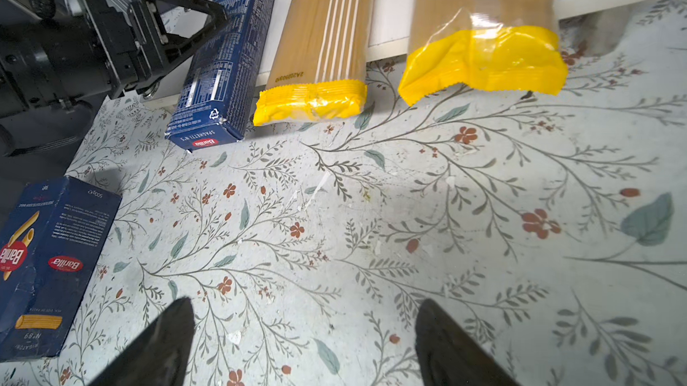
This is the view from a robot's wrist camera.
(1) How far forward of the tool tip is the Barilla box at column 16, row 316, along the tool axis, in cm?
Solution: 13.6 centimetres more.
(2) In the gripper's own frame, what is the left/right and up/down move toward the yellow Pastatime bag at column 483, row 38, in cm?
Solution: Shift 9.8 centimetres right and 7.2 centimetres up.
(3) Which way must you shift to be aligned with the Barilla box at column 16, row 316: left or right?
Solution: The answer is left.
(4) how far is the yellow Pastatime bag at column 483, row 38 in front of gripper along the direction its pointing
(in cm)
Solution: Close to 10.8 centimetres.
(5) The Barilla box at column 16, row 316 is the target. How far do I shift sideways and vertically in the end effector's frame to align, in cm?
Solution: It's 31.5 centimetres left and 19.5 centimetres down in the gripper's frame.
